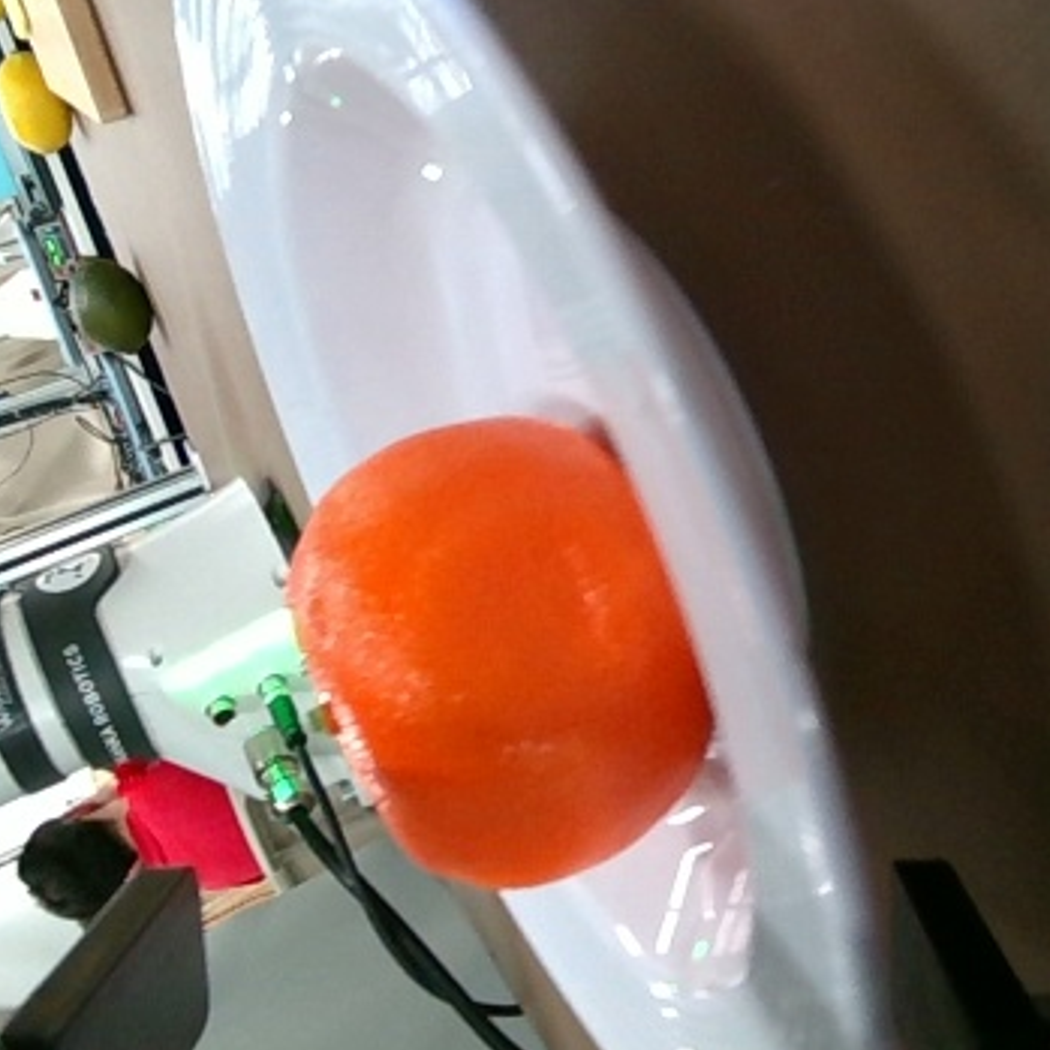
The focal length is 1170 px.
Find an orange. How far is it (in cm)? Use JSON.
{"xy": [488, 624], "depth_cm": 16.1}
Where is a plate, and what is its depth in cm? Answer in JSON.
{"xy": [434, 272], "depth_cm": 21.7}
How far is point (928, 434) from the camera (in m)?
0.124
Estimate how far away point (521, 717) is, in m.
0.160
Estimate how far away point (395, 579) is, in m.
0.165
